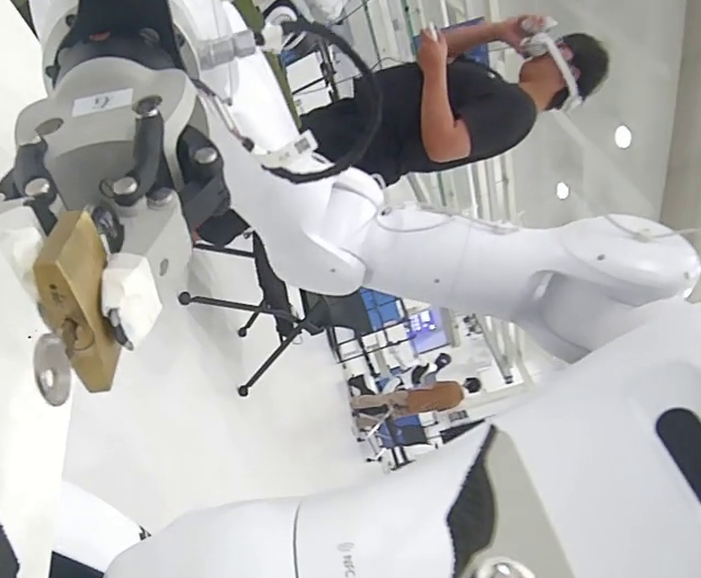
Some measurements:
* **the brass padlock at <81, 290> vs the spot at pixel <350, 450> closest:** the brass padlock at <81, 290>
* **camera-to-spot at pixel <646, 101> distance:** 5.57 metres
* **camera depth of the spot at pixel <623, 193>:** 6.25 metres
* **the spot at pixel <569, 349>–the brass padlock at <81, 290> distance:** 0.52 metres
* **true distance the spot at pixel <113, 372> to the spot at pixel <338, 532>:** 0.29 metres
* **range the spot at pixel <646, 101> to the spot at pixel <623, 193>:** 0.99 metres
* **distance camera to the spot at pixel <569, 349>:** 0.56 metres
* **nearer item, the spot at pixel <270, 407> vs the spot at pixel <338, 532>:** the spot at pixel <338, 532>
